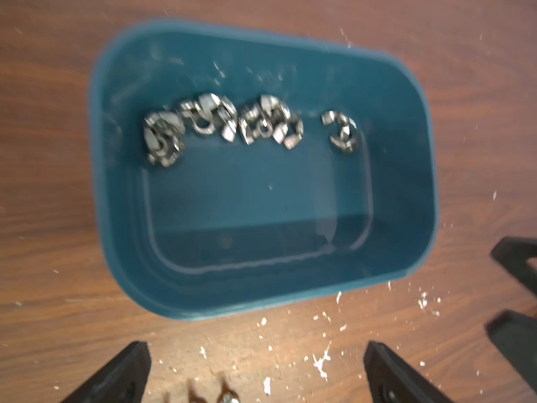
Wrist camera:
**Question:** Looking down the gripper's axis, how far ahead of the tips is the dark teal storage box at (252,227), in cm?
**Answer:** about 11.9 centimeters

